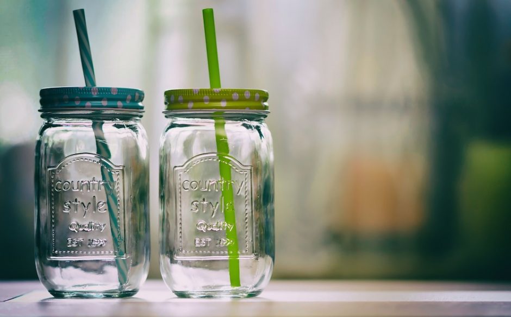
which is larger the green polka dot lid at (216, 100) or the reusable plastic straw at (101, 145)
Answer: I'd go with the reusable plastic straw.
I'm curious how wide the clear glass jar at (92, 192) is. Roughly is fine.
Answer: roughly 75 millimeters
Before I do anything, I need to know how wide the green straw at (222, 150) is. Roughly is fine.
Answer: Just about 7 millimeters.
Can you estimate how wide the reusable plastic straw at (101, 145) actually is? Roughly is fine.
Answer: Just about 7 millimeters.
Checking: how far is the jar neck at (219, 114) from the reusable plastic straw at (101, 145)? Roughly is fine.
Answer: Just about 83 millimeters.
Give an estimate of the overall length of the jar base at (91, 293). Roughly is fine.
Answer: My estimate is 58 millimeters.
